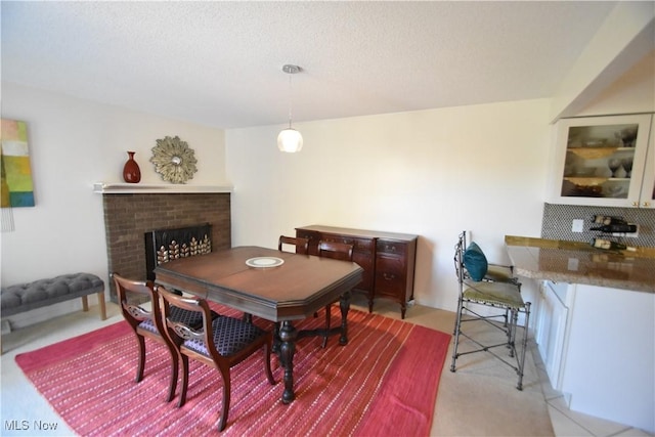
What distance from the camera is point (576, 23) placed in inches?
61.0

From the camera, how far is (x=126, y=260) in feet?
11.6

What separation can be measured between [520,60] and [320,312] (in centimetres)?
286

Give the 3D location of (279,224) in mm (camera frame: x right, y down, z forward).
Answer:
(-733, 95, 4410)

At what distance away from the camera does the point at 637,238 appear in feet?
8.10

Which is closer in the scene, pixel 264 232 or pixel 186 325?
pixel 186 325

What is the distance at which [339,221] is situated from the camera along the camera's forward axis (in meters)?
3.92

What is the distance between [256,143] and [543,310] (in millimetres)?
4066

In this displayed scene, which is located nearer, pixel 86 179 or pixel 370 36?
pixel 370 36

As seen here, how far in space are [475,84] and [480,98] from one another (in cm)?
44

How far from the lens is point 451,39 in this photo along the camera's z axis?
1.75 metres

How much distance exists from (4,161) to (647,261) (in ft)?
17.9

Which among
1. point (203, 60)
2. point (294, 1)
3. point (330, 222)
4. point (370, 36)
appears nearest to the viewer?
point (294, 1)

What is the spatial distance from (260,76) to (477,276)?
245cm

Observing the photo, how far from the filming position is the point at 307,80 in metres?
2.45

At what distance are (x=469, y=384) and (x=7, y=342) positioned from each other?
3879 mm

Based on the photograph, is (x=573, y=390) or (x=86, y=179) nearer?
(x=573, y=390)

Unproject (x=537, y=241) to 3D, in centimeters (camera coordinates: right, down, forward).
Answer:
(209, 22, 285)

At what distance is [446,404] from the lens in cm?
191

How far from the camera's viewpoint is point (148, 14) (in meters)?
1.57

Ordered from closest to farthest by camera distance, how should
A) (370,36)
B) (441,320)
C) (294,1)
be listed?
(294,1) < (370,36) < (441,320)

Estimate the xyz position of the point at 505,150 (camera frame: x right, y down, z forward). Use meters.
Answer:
(1.83, -0.70, 2.95)

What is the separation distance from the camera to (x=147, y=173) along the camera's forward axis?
3.79 m
